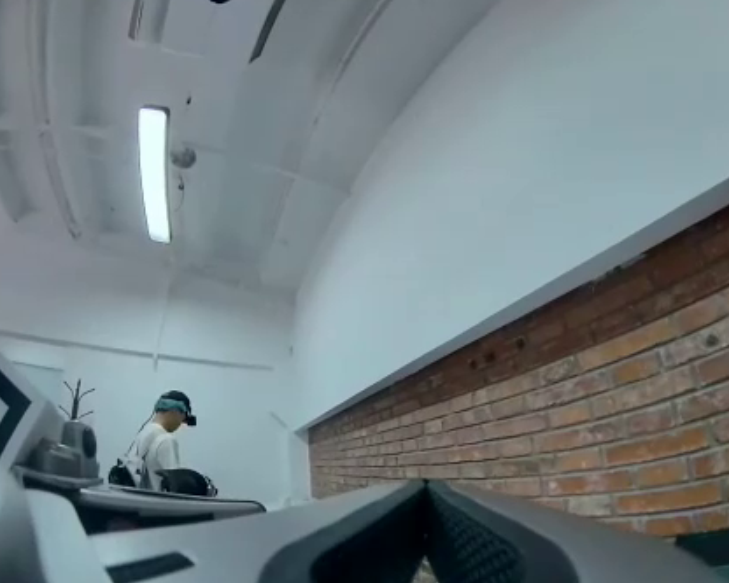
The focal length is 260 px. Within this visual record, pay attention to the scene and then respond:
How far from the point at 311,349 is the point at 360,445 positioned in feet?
3.603

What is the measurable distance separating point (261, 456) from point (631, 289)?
3.182 metres

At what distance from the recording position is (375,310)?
1.286 metres

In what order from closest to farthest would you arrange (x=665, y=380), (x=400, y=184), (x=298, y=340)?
(x=665, y=380) < (x=400, y=184) < (x=298, y=340)

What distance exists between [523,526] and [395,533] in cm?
4.1

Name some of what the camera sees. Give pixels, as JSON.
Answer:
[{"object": "lit tube lamp", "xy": [155, 170]}]

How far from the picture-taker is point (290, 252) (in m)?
3.113

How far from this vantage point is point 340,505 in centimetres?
6.6

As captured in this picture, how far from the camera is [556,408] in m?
0.509

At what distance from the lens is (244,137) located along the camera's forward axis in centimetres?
203.9

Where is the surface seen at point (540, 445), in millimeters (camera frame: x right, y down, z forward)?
(453, 393, 511)

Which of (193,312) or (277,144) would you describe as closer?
(277,144)

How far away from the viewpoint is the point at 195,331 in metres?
2.992

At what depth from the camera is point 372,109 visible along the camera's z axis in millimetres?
1867

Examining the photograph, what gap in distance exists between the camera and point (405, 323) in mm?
1014

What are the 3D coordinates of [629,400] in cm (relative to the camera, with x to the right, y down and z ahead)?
(56.4, 20.9, 35.6)

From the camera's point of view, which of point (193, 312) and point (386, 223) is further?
point (193, 312)

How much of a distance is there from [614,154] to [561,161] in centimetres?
13.9
